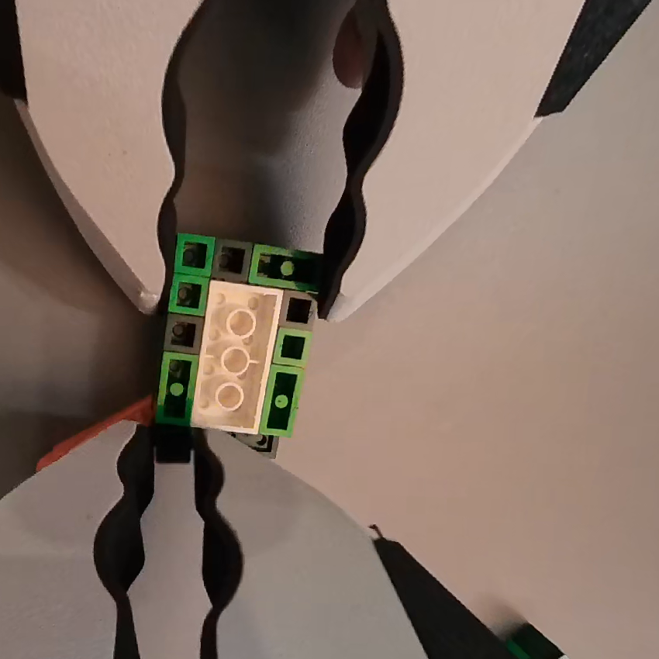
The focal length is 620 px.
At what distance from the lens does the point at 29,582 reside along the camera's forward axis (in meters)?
0.072

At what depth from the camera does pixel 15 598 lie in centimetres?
7.0

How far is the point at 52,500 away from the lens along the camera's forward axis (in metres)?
0.090

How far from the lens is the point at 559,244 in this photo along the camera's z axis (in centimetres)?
19.3

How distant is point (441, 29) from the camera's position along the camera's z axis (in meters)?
0.102

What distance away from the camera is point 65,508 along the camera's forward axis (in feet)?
0.292

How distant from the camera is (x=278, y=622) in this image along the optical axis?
0.245 ft
